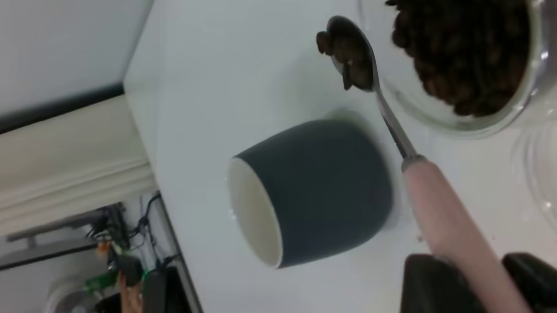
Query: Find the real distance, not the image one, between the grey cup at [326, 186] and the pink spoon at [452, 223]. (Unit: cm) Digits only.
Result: 25.7
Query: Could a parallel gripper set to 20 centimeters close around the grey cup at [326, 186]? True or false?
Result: True.
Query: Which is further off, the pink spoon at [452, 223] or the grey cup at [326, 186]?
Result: grey cup
